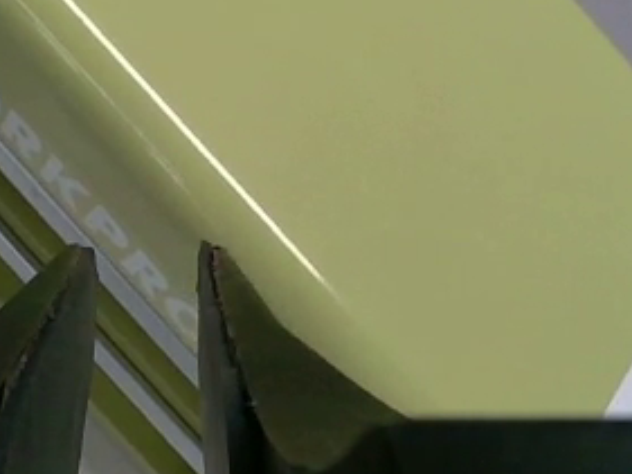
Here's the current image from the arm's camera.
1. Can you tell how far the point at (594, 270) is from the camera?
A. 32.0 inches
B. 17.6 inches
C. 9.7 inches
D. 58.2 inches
C
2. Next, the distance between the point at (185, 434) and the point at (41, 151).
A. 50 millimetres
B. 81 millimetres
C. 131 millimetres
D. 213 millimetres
C
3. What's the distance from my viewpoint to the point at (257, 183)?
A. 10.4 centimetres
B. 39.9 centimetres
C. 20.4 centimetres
C
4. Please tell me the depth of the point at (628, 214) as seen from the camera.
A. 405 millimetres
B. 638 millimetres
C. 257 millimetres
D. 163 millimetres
C
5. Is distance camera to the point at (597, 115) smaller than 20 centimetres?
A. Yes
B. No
B
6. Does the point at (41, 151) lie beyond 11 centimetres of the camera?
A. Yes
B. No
A
